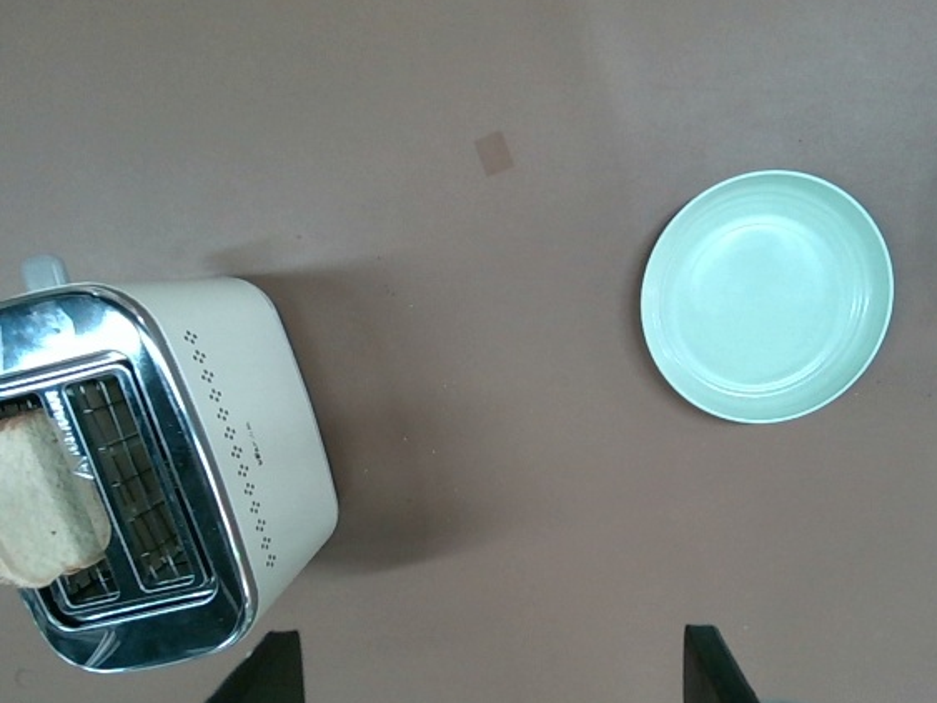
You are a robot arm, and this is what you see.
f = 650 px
end effector lateral offset to the toaster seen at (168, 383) - 20.9cm left
end effector lateral offset to the pale green plate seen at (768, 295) - 19.7cm right
gripper-frame vertical shift to the pale green plate - 11.4cm up
fingers-to-toaster vertical offset, tool frame - 5.2cm up
the toaster depth estimate - 38.1cm
